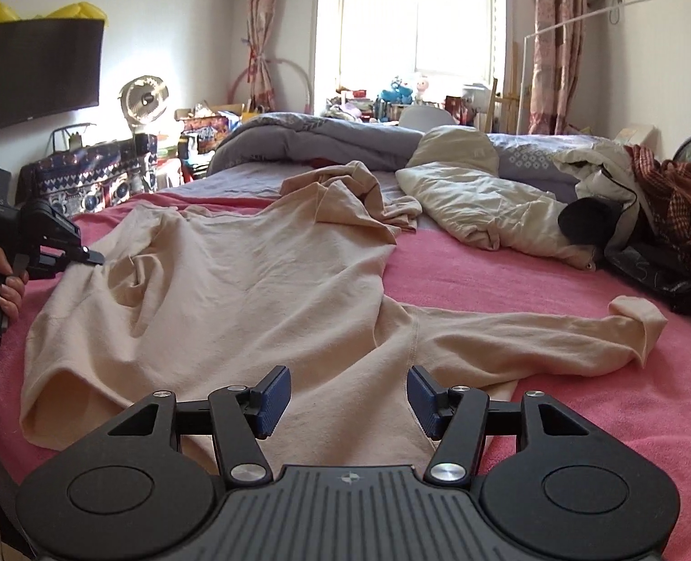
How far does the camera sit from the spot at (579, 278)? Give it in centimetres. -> 46.0
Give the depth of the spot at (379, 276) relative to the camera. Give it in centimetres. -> 35.7
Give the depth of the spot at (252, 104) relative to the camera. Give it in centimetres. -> 233.0
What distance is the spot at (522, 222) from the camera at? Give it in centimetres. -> 53.8
